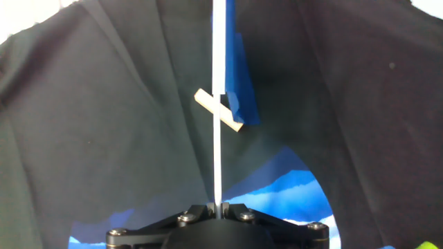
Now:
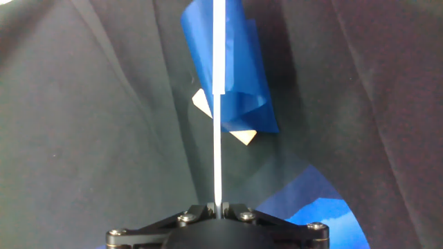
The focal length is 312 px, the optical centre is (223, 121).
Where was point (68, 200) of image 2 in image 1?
[100, 175]
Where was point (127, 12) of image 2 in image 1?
[139, 27]
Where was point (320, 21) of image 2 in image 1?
[293, 33]
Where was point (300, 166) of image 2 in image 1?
[277, 147]
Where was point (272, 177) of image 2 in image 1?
[256, 156]
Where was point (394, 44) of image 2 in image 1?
[351, 51]
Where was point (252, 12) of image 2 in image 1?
[239, 26]
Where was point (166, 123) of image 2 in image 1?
[173, 115]
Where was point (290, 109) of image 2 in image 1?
[269, 103]
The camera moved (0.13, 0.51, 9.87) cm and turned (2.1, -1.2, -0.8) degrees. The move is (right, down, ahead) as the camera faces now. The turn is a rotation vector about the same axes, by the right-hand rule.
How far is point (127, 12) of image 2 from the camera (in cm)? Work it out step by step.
Same point in image 1: (139, 27)
Lens distortion: small
Without the rotation = (139, 27) rotated by (-2.1, 1.2, 0.8) degrees = (148, 39)
Disparity in y = 39 - 12 = 27 px
Pixels from centre = 39 - 121 = -82 px
Depth = (focal length · move down - pixels from centre · move ahead) / disparity = (312 · 0.51 - (-82) · 9.87) / 27 = (159.12 - (-809.34)) / 27 = 968.46 / 27 = 35.9 cm
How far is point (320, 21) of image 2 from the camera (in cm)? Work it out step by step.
Same point in image 1: (293, 33)
Lens distortion: small
Without the rotation = (293, 33) rotated by (-2.1, 1.2, 0.8) degrees = (300, 46)
Disparity in y = 46 - 21 = 25 px
Pixels from centre = 46 - 121 = -75 px
Depth = (focal length · move down - pixels from centre · move ahead) / disparity = (312 · 0.51 - (-75) · 9.87) / 25 = (159.12 - (-740.25)) / 25 = 899.37 / 25 = 36.0 cm
